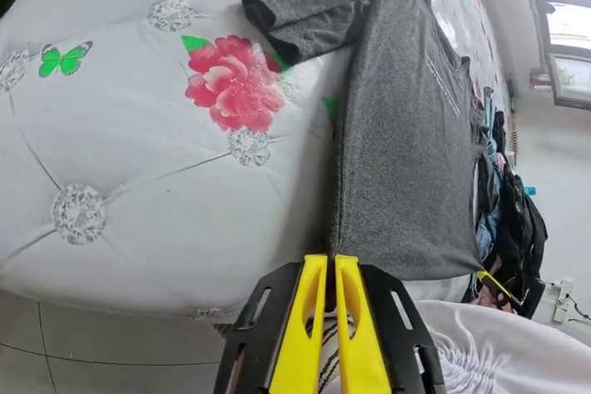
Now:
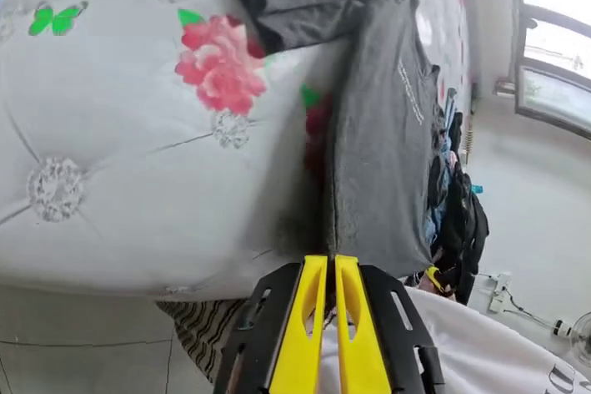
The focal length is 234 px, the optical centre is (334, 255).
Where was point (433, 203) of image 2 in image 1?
[485, 209]
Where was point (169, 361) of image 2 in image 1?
hidden
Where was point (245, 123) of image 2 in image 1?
[265, 139]
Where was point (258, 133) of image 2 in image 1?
[281, 148]
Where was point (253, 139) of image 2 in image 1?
[276, 155]
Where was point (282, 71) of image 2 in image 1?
[301, 83]
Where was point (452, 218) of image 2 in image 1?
[507, 224]
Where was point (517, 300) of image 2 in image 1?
[581, 307]
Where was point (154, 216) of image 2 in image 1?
[176, 237]
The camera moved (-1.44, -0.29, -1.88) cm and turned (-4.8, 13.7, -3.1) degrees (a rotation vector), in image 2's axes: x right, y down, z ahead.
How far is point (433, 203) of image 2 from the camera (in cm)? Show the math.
Match in image 1: (485, 209)
Lens distortion: too large to triangulate
Depth by eye ≈ 81.2 cm
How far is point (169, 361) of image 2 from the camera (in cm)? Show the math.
Match in image 1: hidden, so can't triangulate
Depth by eye ≈ 88.3 cm
